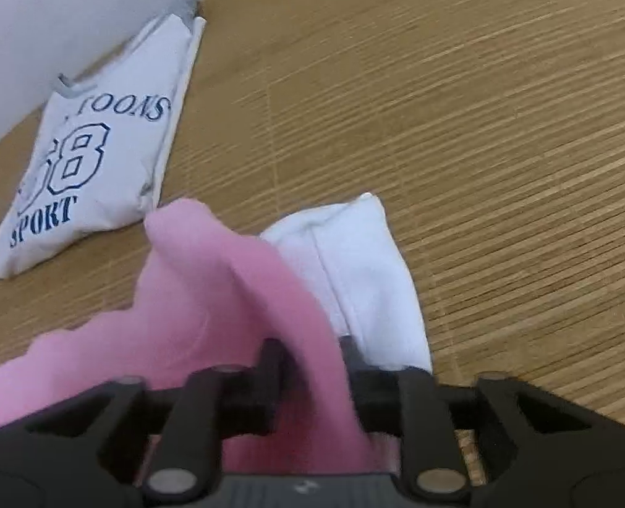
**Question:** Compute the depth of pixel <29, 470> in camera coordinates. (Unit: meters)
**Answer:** It's about 0.053 meters away.

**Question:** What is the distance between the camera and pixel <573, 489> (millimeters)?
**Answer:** It's about 50 millimeters away.

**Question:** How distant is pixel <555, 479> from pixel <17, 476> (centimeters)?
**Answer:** approx 7.8 centimeters

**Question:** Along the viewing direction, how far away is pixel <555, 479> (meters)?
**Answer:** Roughly 0.053 meters.

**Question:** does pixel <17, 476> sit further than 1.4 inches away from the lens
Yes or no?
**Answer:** Yes.

